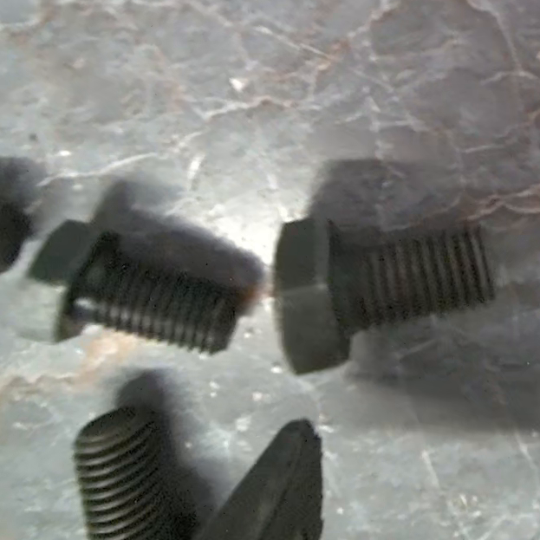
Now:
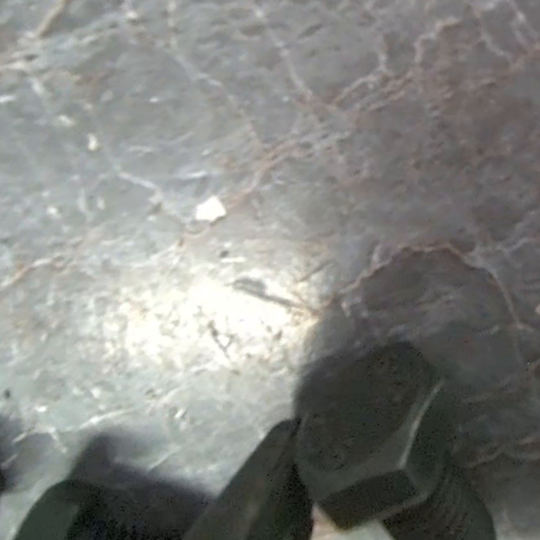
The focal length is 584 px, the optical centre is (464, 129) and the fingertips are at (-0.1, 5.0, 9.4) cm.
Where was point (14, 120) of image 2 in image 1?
out of view
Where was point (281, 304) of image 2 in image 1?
[293, 47]
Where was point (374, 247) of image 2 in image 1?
out of view
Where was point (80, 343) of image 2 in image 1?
[101, 85]
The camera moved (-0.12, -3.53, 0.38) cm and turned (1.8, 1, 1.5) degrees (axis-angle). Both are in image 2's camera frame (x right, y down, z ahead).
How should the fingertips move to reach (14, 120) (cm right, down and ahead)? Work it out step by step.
Match in image 1: out of view, so can't triangulate
Depth ~ 8.9 cm
Right of the camera = (x - centre x) * depth / focal length = (14 - 464) * 8.9 / 584 = -6.9 cm
Down from the camera = (y - centre y) * depth / focal length = (120 - 129) * 8.9 / 584 = -0.1 cm
Offset = (right, down, depth) - fingertips = (-6.9, -0.1, 8.9) - (-0.1, 5.0, 9.4) = (-6.8, -5.1, -0.5) cm
Would closing now pinch that exact spot? no
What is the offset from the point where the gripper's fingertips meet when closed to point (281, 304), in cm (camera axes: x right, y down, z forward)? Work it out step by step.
Match in image 1: (293, 47)
Lens distortion: small
Corrected for the turn = (293, 47) rotated by (-1.8, -1, -1.5) degrees = (281, 70)
Shift in y = 70 - 304 = -234 px
Pixels from centre = 70 - 129 = -59 px
Depth = (focal length * move down - pixels from centre * move ahead) / shift = (584 * (-3.53) - (-59) * 0.38) / (-234) = (-2061.52 - (-22.42)) / (-234) = -2039.1 / (-234) = 8.7 cm
Right of the camera = (x - centre x) * depth / focal length = (281 - 464) * 8.7 / 584 = -2.7 cm
Down from the camera = (y - centre y) * depth / focal length = (304 - 129) * 8.7 / 584 = 2.6 cm
Offset = (right, down, depth) - fingertips = (-2.7, 2.6, 8.7) - (-0.1, 5.0, 9.4) = (-2.6, -2.4, -0.7) cm
Would closing now pinch that exact spot? no
